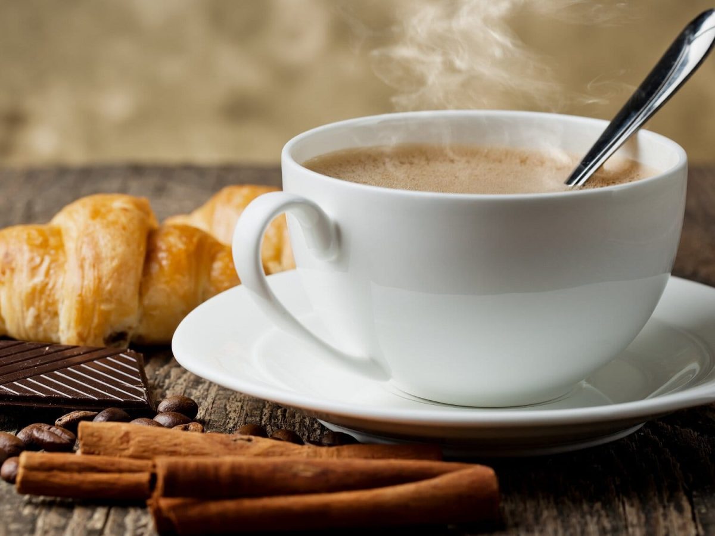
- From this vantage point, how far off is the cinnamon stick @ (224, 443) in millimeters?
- About 308 millimeters
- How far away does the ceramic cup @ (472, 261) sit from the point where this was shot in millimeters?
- About 306 millimeters
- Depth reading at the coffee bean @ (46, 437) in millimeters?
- About 325 millimeters
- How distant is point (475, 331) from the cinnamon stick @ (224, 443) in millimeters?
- About 62 millimeters
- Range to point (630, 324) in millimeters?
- About 327 millimeters
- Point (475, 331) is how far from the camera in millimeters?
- About 313 millimeters
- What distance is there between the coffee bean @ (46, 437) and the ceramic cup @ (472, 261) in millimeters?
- About 109 millimeters
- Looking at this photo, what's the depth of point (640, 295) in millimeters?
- About 323 millimeters
